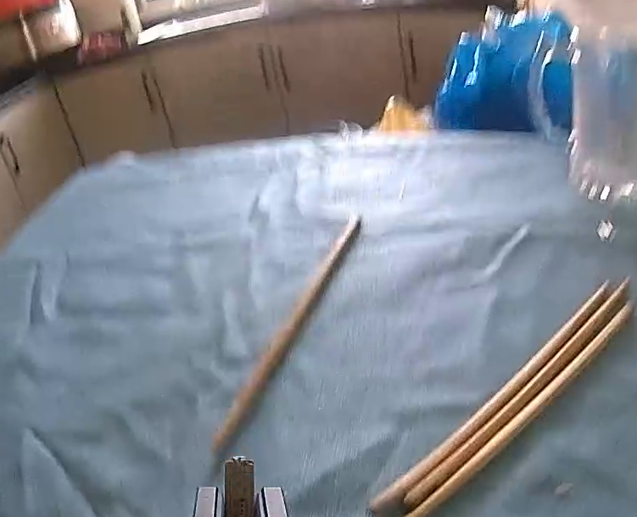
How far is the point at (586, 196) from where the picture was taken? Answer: 441 millimetres.
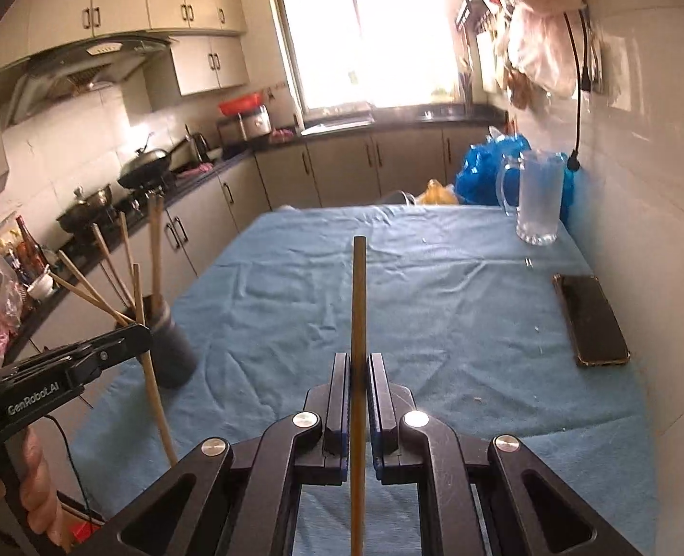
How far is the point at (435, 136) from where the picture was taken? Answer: 1282 millimetres.
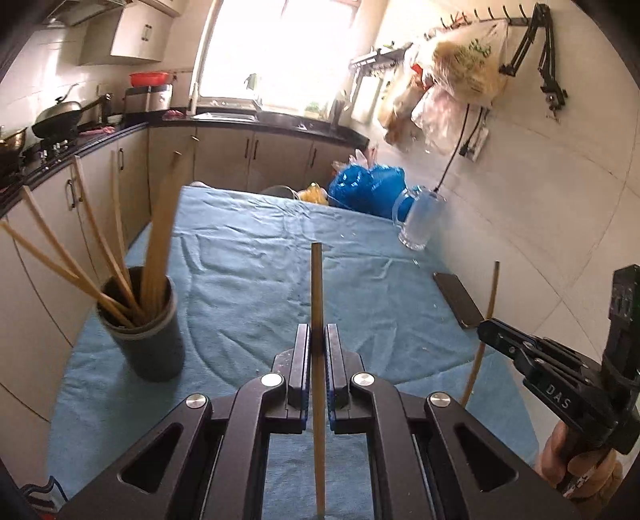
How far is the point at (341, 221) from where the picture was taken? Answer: 610 millimetres.
